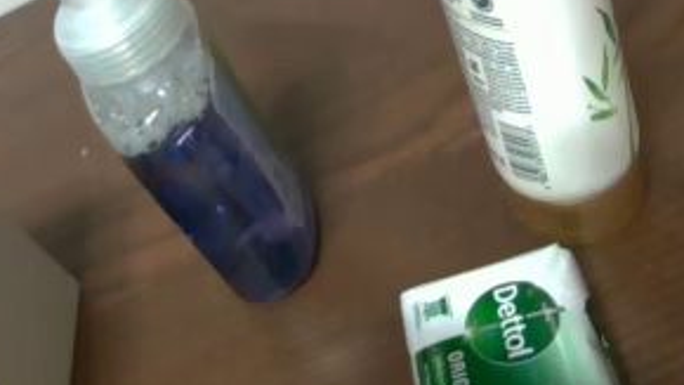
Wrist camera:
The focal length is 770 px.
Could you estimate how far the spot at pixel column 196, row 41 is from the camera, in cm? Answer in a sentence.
From the viewpoint of this photo, the spot at pixel column 196, row 41 is 25.1 centimeters away.
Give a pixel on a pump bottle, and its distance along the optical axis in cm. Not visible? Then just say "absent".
column 187, row 124, 24.5 centimeters
